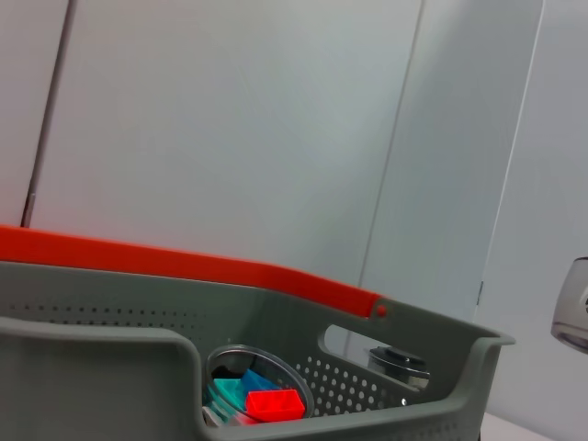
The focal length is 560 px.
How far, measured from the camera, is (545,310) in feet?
2.996

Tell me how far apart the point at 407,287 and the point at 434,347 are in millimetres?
364

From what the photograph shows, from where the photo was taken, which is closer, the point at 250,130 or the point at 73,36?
the point at 73,36

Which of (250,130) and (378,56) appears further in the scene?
(378,56)

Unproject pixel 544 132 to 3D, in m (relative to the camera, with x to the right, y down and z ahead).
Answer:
(0.431, -0.154, 0.951)

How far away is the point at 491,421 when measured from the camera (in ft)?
2.935

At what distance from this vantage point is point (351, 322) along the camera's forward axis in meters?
0.489

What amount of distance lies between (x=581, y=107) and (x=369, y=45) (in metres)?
0.476

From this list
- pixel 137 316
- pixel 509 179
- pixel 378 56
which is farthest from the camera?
pixel 509 179

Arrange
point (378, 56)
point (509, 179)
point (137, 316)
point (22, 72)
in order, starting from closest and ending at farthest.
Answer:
point (22, 72) → point (137, 316) → point (378, 56) → point (509, 179)

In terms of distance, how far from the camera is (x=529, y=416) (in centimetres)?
90.8

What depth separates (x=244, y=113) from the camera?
52.0cm

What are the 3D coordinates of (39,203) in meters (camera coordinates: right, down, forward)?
(-0.179, -0.015, 0.405)

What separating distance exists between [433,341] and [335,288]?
0.109 m

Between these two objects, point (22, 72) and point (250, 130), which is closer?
point (22, 72)

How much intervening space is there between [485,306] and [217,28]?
2.333 feet

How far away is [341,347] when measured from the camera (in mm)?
688

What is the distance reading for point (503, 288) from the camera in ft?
3.154

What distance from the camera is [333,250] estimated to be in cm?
65.1

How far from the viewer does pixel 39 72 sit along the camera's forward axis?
0.390 meters

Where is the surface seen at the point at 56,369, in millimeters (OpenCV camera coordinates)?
(-67, 42, 162)

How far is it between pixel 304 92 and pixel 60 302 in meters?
0.310

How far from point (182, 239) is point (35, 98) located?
0.164m
